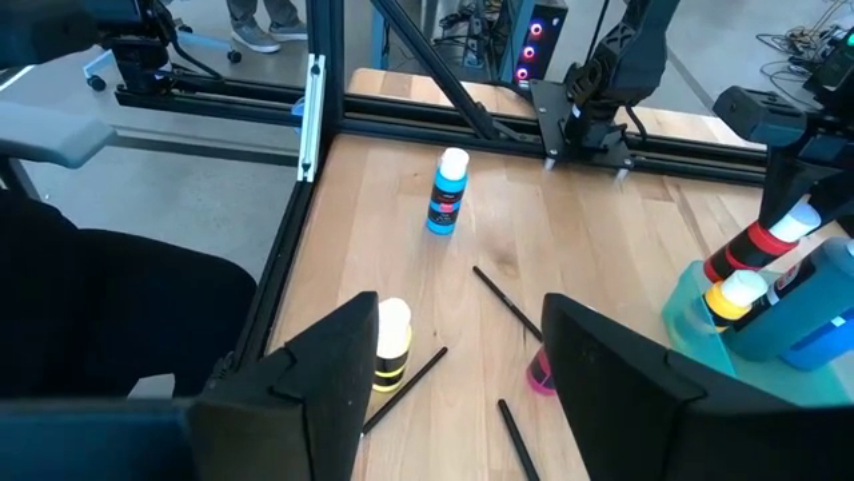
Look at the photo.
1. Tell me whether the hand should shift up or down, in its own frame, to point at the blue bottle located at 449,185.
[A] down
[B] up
A
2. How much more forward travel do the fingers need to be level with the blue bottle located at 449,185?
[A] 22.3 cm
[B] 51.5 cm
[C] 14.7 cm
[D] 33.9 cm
D
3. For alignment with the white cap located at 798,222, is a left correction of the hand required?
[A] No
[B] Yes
A
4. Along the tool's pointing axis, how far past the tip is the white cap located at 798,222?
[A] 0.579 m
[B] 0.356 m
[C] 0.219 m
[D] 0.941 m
C
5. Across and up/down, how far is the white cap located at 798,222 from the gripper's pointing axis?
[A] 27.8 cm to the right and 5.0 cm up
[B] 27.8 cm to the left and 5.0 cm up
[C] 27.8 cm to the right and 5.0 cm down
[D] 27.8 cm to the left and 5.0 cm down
C
